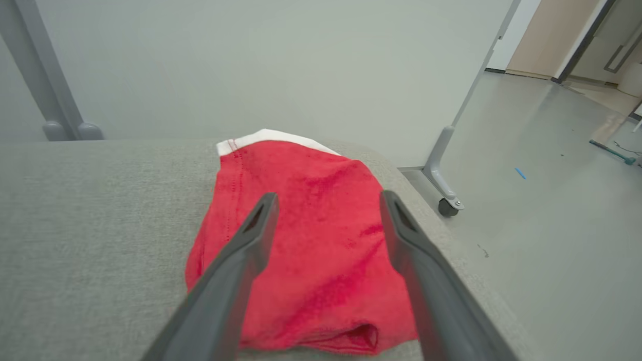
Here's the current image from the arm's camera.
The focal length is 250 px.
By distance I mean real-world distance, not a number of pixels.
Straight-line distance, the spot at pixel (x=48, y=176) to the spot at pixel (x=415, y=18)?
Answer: 655 mm
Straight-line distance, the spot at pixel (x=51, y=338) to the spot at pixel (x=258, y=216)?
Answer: 148 mm
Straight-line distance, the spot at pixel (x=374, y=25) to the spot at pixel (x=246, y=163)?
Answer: 484 mm
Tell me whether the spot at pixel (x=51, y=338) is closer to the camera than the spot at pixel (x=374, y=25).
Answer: yes
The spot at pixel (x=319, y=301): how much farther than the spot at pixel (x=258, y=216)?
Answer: 51 mm
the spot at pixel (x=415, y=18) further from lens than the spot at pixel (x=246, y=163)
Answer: yes
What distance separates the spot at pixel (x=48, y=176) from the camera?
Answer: 222 mm
